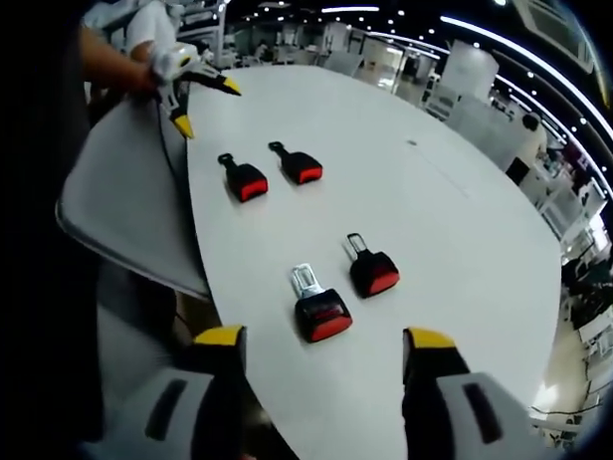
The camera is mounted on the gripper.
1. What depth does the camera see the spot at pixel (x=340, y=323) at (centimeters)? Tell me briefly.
The range from the camera to the spot at pixel (x=340, y=323) is 19.8 cm.
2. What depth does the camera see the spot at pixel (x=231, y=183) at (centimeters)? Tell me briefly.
The range from the camera to the spot at pixel (x=231, y=183) is 32.1 cm.
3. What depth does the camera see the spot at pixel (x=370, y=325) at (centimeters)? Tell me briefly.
The range from the camera to the spot at pixel (x=370, y=325) is 21.8 cm.
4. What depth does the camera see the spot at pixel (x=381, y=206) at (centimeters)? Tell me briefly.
The range from the camera to the spot at pixel (x=381, y=206) is 34.5 cm.
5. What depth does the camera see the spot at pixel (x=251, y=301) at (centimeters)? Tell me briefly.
The range from the camera to the spot at pixel (x=251, y=301) is 22.4 cm.
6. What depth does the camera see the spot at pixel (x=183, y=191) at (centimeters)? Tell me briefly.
The range from the camera to the spot at pixel (x=183, y=191) is 36.7 cm.
